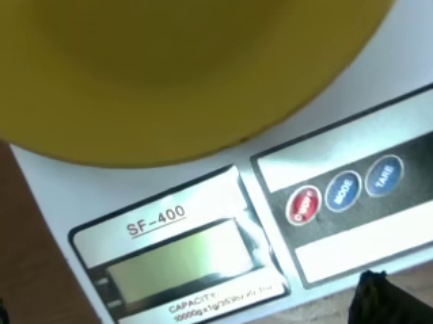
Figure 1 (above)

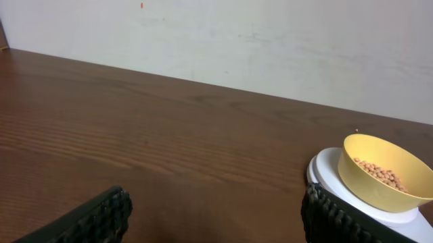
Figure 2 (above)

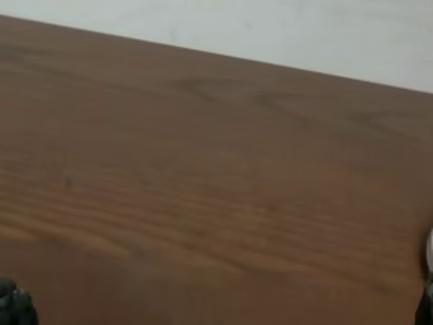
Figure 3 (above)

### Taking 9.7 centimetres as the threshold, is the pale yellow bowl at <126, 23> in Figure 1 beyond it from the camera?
Yep

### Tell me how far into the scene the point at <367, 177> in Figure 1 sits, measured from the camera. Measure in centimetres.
Close to 15.8 centimetres.

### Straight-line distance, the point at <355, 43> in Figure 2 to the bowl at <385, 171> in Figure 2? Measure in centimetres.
Roughly 36.0 centimetres.

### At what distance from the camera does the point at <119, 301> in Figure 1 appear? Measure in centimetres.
It's 17.0 centimetres away.

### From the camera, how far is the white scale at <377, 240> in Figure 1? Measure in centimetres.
About 16.5 centimetres.

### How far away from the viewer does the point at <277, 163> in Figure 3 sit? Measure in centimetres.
43.0 centimetres, roughly.

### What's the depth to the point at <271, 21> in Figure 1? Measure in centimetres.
12.5 centimetres.

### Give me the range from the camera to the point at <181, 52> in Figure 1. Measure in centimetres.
I'd estimate 13.1 centimetres.

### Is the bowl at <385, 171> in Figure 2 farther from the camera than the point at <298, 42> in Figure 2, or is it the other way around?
The point at <298, 42> in Figure 2 is farther.

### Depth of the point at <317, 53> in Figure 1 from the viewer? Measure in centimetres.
Around 10.0 centimetres.

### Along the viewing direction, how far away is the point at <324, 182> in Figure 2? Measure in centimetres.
30.6 centimetres or so.

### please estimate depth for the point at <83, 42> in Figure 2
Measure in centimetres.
About 56.0 centimetres from the camera.

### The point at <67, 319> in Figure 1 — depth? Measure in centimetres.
About 19.2 centimetres.

